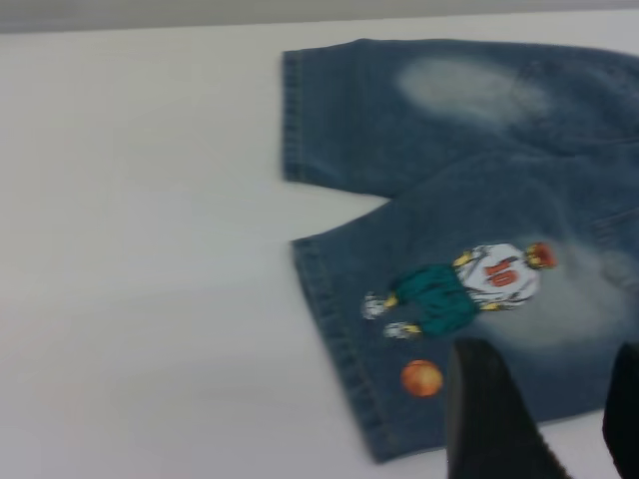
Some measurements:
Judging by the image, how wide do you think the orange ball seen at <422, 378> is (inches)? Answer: 1.2 inches.
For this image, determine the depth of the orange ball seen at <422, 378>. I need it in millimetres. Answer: 457 millimetres.
